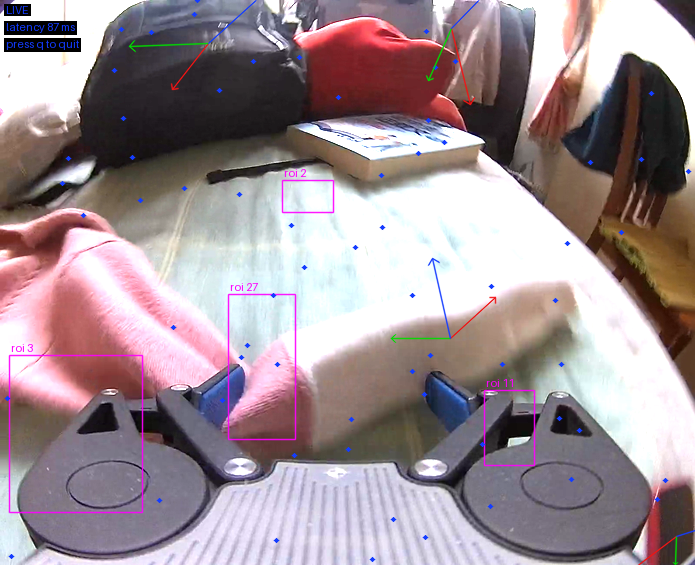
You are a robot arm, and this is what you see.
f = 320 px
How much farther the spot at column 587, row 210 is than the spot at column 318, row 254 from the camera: 81.8 centimeters.
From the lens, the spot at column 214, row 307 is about 19.2 centimeters away.
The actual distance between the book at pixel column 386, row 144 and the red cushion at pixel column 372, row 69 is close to 26.4 centimeters.
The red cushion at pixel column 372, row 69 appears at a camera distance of 49.7 centimeters.
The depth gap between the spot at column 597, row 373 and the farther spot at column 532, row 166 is 129.2 centimeters.
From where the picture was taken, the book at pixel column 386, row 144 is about 37.7 centimeters away.
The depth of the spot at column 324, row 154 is 37.9 centimeters.
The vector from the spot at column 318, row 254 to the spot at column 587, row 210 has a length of 142.8 centimeters.
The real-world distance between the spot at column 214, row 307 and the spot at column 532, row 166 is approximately 188.6 centimeters.
